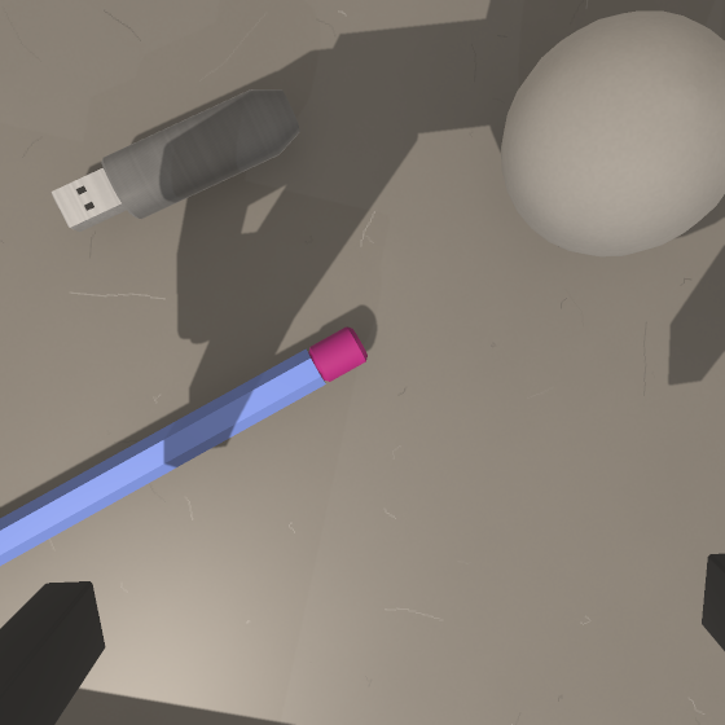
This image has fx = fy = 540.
- How far should the end effector advance along its axis to be level with the pencil at (179, 443) in cm? Leave out the unit.
= 3.1
- How far should the end effector advance along its axis to be level with the ball at (619, 135) in cm? Leave out the unit.
= 1.7
- Estimate the left/right move needed to align the gripper with the pencil at (179, 443). Use cm.
= 4.5 left
- In this wrist-cam shot, is the ball at (619, 135) on the left or the right side of the fingers?
= right
- How far the fingers are from the plug at (181, 159) in cm? Leave out the unit.
= 9.2
- Does the point at (447, 434) lie on the left-hand or right-hand side of the gripper?
= right
- Distance from the end of the fingers to the point at (558, 11), please. Use cm. Leave out the unit.
= 13.1
